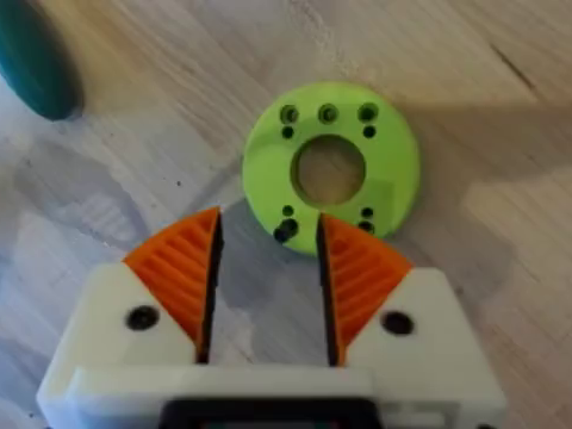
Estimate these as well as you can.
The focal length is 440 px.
real distance the spot at pixel (468, 377) to the small dark screw at (285, 230):
11.0 centimetres
the teal vegetable at (23, 54) observed depth:
22.4 centimetres
the spot at pixel (224, 29) camera range:
23.5 centimetres
camera-to-small dark screw at (285, 230) distance:
22.4 centimetres
depth of the lime-green disc at (396, 167):
21.6 centimetres
the spot at pixel (273, 316) behind the spot at pixel (423, 358) (depth):
11.0 centimetres
